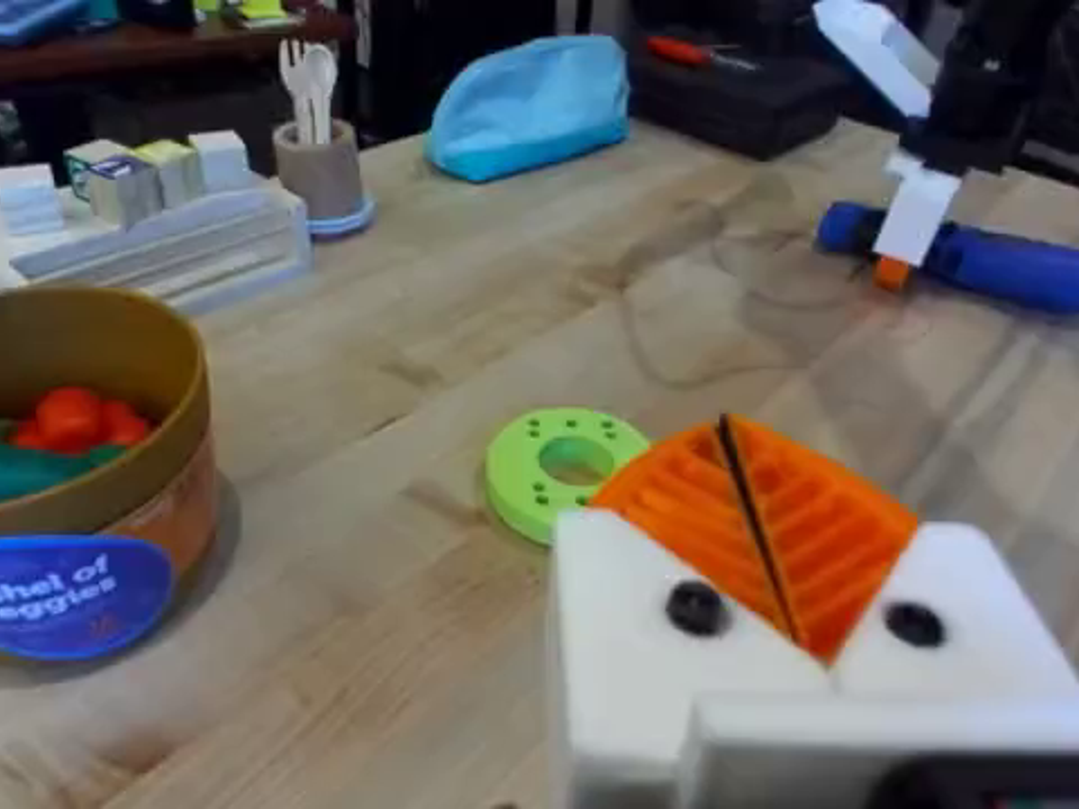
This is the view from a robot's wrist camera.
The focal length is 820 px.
Operator: Does the blue pouch located at (533, 102) fit in 4.9 cm of space side to side? Reply YES or NO.
Robot: NO
Operator: Give the depth of the blue screwdriver located at (1044, 277) relative to the camera. Measure in cm. Tell me briefly.
Robot: About 57.2 cm.
Operator: Looking at this photo, what's the depth of the blue pouch located at (533, 102)? Measure in cm. Tell me briefly.
Robot: 72.2 cm.
